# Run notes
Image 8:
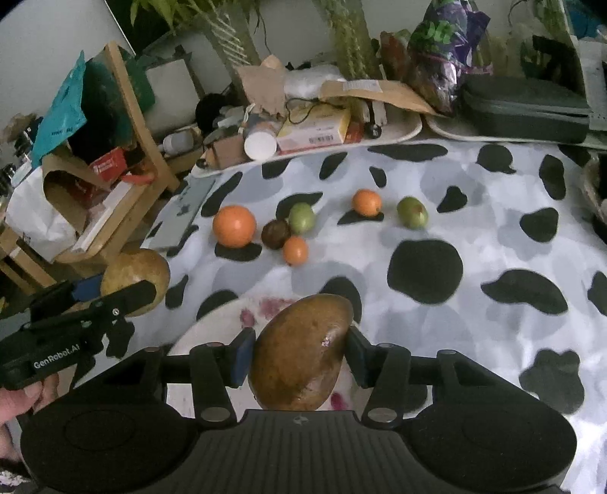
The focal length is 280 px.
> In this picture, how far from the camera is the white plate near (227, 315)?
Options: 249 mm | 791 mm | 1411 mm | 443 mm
249 mm
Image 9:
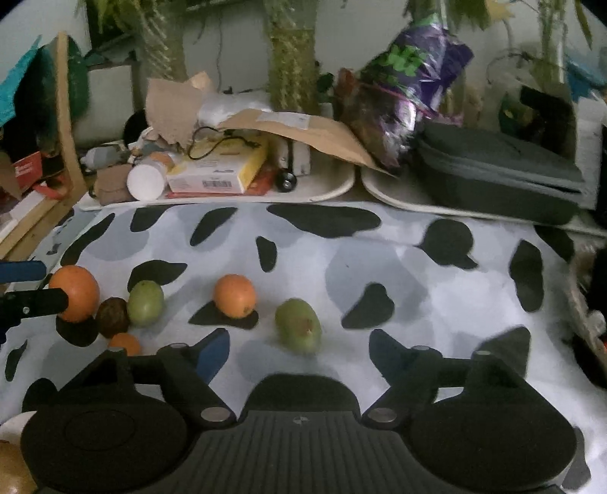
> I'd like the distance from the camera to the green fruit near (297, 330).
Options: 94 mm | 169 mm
169 mm
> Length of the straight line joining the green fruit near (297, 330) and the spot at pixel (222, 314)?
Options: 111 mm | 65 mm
65 mm
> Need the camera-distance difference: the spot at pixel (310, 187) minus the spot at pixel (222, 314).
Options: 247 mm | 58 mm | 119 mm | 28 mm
119 mm
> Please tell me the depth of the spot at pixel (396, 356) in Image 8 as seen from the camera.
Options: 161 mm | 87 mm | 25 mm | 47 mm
87 mm
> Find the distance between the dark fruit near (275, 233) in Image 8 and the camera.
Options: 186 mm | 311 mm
311 mm
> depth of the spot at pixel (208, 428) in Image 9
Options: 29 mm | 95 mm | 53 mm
53 mm
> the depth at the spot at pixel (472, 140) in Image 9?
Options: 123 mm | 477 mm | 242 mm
242 mm
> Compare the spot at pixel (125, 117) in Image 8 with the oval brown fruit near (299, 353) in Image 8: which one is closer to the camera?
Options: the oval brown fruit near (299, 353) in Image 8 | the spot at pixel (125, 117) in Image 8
the oval brown fruit near (299, 353) in Image 8
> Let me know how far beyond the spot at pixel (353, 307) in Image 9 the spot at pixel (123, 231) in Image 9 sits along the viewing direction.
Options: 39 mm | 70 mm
70 mm
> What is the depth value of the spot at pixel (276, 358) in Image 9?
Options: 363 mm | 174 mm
174 mm
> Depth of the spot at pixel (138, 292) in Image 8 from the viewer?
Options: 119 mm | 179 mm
179 mm
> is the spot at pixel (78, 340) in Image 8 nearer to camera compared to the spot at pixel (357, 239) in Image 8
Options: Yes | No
Yes
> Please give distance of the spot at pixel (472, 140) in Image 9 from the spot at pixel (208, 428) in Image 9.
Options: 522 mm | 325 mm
325 mm
